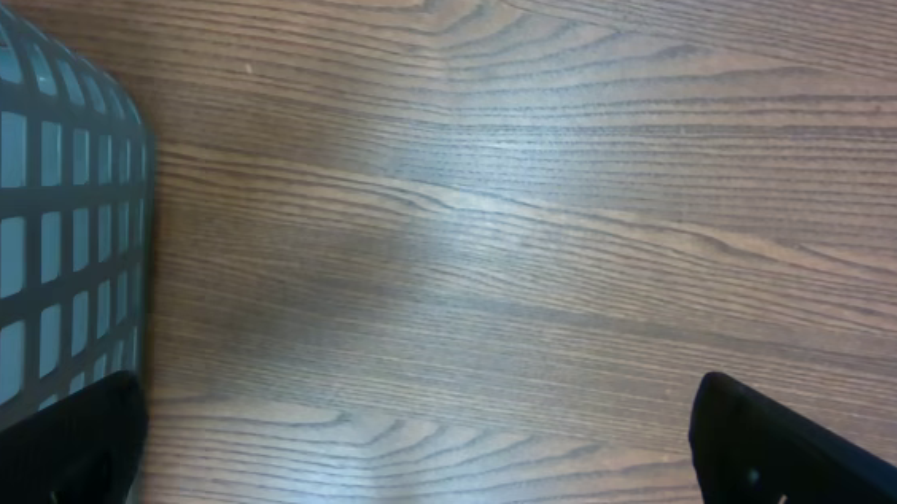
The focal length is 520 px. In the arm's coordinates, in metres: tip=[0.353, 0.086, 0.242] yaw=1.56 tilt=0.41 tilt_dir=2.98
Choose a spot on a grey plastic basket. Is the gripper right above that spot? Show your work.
Grey plastic basket: pixel (29, 143)
Spot straight below the gripper: (385, 249)
Gap right in the picture: about -0.127 m
Gap up in the picture: about 0.055 m
Picture right, in the arm's axes = (cos(yaw), sin(yaw)) = (cos(1.56), sin(1.56)) = (0.011, 1.000)
Picture up, in the arm's axes = (-sin(yaw), cos(yaw)) = (-1.000, 0.011)
Move = gap right * picture right + gap up * picture up = -0.127 * (0.011, 1.000) + 0.055 * (-1.000, 0.011) = (-0.056, -0.126) m
Goal = tip + move = (0.353, 0.086) + (-0.056, -0.126) = (0.297, -0.040) m
Length of the move = sqrt((-0.056)^2 + (-0.126)^2) = 0.138 m
Lined up (within 0.02 m)? 0.138 >= 0.02, so no
